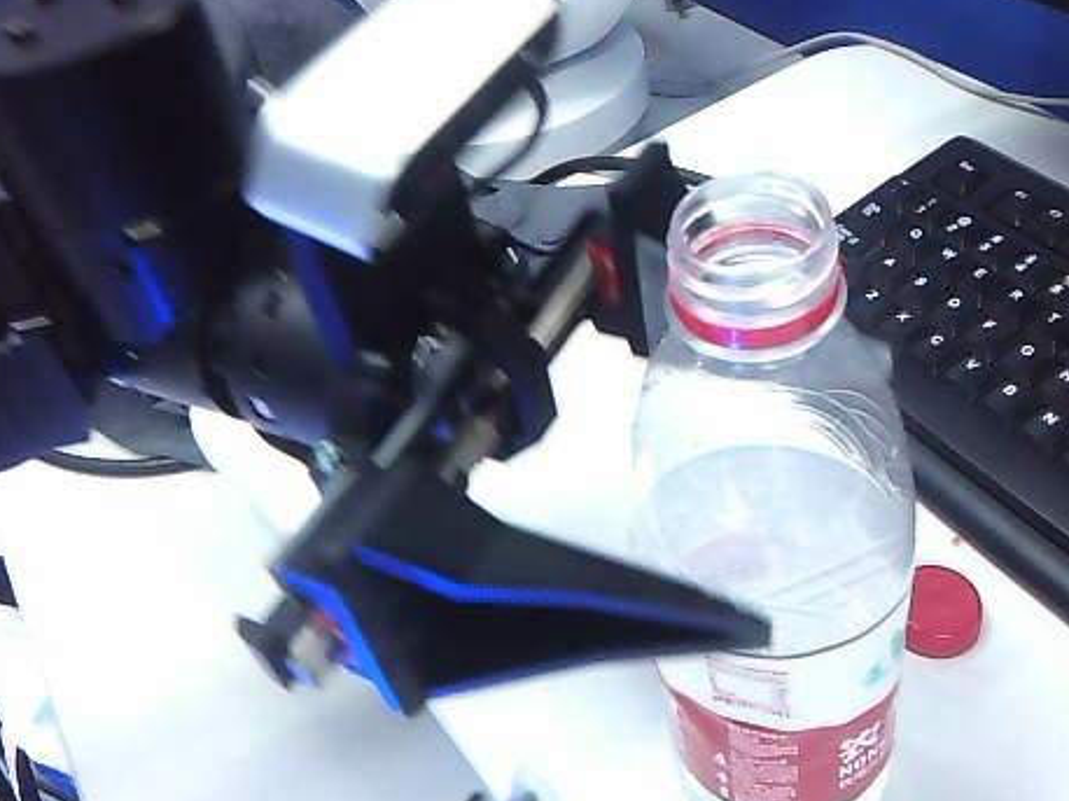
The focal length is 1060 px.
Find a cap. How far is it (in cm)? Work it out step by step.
Location: (944, 613)
Edges: (939, 659), (952, 571)
Span in the image = sqrt((952 - 939)^2 + (659 - 571)^2) = 89 px
True span: about 3.1 cm
Distance from the camera = focal length * true span / span in the image = 1060 * 3.1 / 89 = 36.9 cm
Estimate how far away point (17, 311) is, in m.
0.263
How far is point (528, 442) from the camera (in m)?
0.256
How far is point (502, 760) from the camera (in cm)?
36.2
